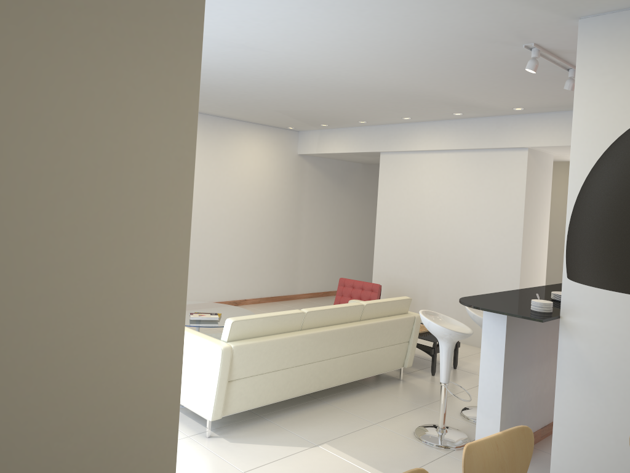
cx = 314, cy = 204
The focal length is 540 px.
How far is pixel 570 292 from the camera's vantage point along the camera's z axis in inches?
141

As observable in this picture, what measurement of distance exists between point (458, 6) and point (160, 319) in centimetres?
276

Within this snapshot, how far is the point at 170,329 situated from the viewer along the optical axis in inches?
80.1

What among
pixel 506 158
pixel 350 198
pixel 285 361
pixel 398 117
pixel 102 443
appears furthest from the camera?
pixel 350 198

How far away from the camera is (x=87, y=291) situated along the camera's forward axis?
5.95 ft

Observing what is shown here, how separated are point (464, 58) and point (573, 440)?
308 cm

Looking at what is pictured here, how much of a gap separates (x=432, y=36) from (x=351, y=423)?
3249 millimetres

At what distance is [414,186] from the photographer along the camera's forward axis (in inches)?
332

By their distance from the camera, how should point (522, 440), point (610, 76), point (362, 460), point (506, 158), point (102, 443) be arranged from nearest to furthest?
1. point (102, 443)
2. point (522, 440)
3. point (610, 76)
4. point (362, 460)
5. point (506, 158)

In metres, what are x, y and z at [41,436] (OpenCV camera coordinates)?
(-0.87, 0.74, 1.73)

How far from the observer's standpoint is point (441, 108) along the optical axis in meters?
7.08

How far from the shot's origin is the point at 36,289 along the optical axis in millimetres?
1704

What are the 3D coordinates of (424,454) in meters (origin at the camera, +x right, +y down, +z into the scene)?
(0.84, 1.90, 4.15)

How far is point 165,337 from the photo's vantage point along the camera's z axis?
202 centimetres

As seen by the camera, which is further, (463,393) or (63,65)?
(463,393)

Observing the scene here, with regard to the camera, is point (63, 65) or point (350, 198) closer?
point (63, 65)

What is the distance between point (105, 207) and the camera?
184 cm

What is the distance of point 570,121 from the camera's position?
672cm

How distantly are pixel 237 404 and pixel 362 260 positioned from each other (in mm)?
7612

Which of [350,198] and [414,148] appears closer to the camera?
[414,148]

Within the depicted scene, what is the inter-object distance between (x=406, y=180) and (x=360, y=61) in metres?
3.75

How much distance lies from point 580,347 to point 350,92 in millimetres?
3908

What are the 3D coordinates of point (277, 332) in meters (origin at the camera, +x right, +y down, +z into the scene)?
(-0.32, 1.07, 4.55)
